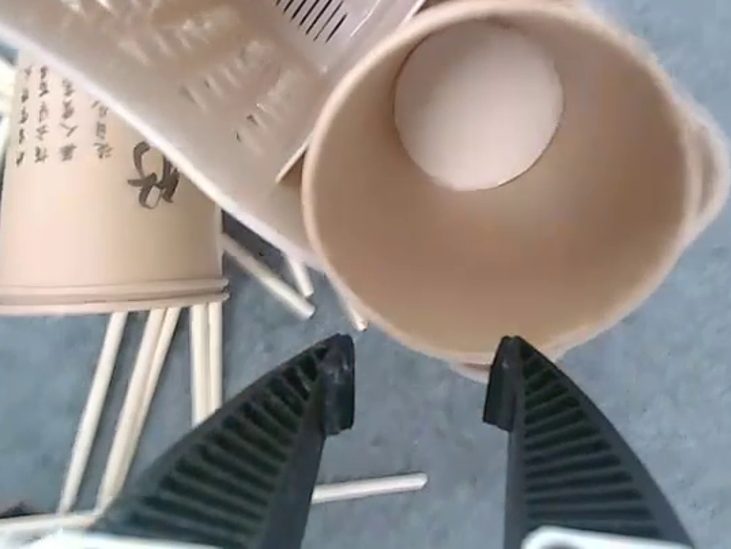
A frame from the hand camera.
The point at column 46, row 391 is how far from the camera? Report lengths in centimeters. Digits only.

26.4

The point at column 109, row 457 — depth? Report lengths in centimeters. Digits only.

26.9

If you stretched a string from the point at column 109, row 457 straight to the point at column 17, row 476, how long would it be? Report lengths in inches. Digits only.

1.4

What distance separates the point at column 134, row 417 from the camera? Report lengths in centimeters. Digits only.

26.9

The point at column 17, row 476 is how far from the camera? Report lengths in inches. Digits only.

10.5

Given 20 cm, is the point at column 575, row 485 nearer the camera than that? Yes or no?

Yes

